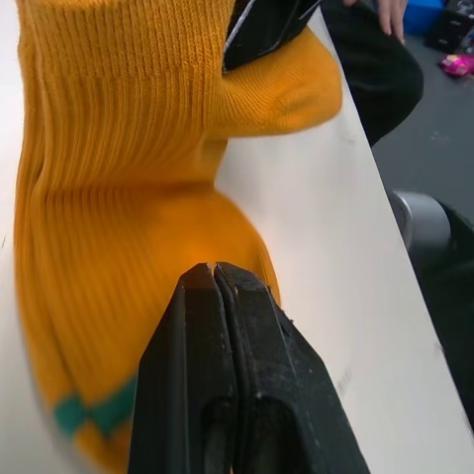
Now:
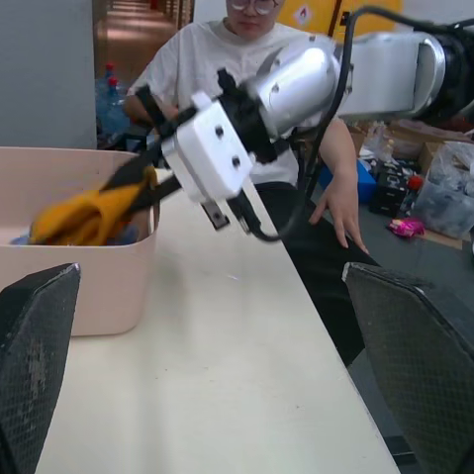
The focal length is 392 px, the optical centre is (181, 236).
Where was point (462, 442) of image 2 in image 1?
on the gripper
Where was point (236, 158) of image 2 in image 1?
out of view
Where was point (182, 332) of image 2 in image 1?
out of view
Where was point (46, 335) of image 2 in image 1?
on the gripper
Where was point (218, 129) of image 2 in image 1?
out of view
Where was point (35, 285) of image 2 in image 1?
on the gripper
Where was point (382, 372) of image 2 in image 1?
on the gripper
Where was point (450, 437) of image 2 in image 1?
on the gripper
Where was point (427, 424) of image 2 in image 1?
on the gripper
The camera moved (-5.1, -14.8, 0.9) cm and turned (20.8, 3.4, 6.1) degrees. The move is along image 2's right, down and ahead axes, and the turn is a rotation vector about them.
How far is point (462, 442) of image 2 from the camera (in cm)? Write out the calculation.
In image 1: it moves with the camera, so can't triangulate
Estimated depth ≈ 6.2 cm
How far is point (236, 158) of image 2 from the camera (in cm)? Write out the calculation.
In image 1: out of view, so can't triangulate
Estimated depth ≈ 22.5 cm
